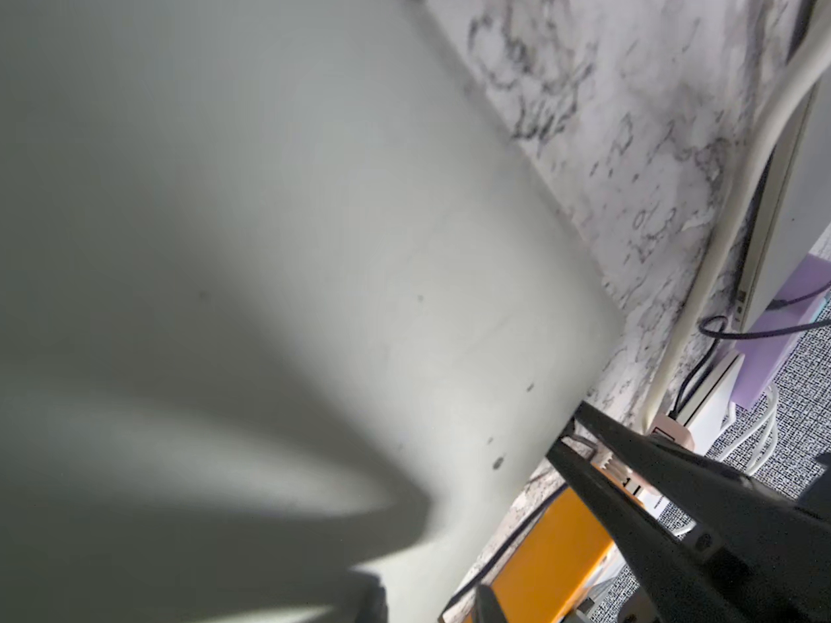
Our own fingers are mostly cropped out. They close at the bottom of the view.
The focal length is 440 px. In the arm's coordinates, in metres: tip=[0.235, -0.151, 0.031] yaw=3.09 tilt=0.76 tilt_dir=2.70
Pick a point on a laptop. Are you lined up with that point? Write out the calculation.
Laptop: pixel (116, 228)
Spot straight below the gripper: (399, 580)
Gap right in the image ≈ -0.020 m
Gap up in the image ≈ 0.086 m
Image right, in the arm's axes = (cos(yaw), sin(yaw)) = (cos(3.09), sin(3.09)) = (-0.999, 0.052)
Image up, in the arm's axes = (-sin(yaw), cos(yaw)) = (-0.052, -0.999)
Move = gap right × image right + gap up × image up = -0.020 × (-0.999, 0.052) + 0.086 × (-0.052, -0.999) = (0.016, -0.087) m
Goal = tip + move = (0.235, -0.151) + (0.016, -0.087) = (0.251, -0.238) m
Length of the move = √(0.016² + (-0.087)²) = 0.088 m
Lined up (within 0.02 m)? 0.088 ≥ 0.02, so no
